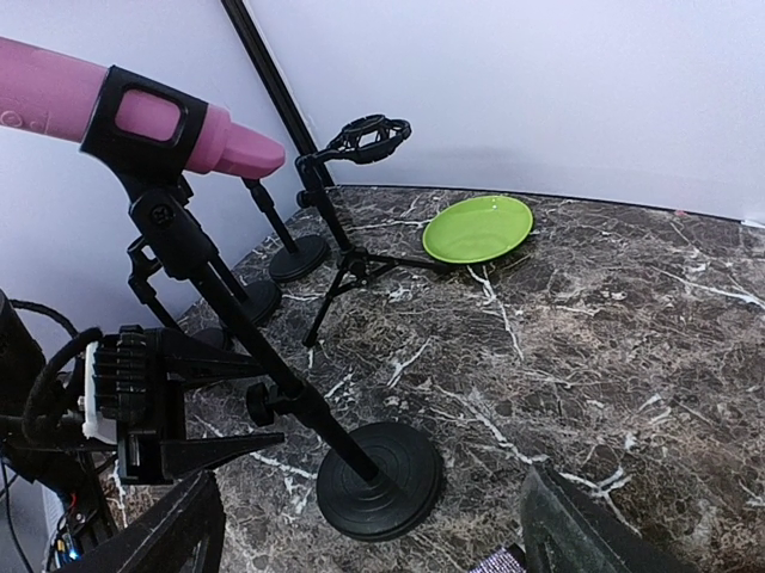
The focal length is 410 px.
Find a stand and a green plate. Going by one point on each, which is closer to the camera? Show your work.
Stand: pixel (389, 131), depth ~ 45.5 cm
Green plate: pixel (479, 229), depth ~ 54.4 cm
Comparison: 45.5 < 54.4
Answer: stand
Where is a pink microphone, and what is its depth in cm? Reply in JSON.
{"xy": [49, 88], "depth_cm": 11.0}
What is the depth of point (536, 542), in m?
0.09
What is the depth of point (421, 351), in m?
0.43
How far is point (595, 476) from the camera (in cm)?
25.6
